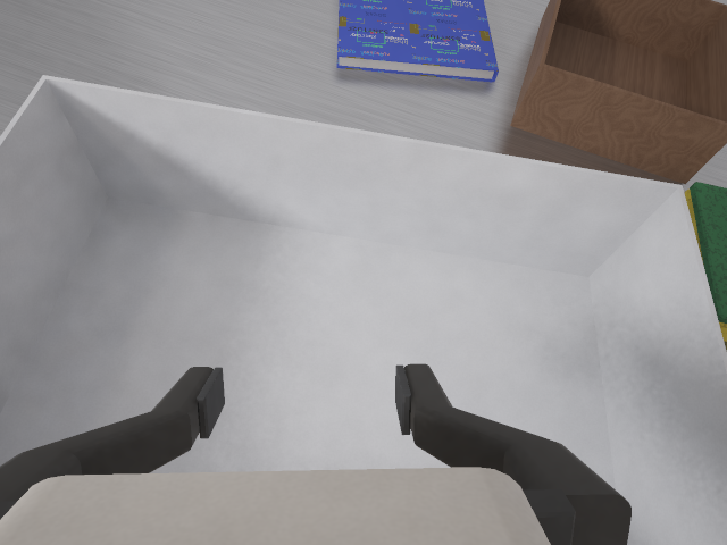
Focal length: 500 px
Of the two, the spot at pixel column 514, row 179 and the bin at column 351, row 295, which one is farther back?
The bin at column 351, row 295.
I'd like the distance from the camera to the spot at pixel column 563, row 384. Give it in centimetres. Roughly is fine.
26 cm.
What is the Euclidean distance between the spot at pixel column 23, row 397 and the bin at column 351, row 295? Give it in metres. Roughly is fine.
0.16 m.
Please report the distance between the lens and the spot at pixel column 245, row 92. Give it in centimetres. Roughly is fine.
34 cm.
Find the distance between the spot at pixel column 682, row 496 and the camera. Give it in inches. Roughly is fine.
7 in.
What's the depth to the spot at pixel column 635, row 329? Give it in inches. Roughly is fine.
9 in.
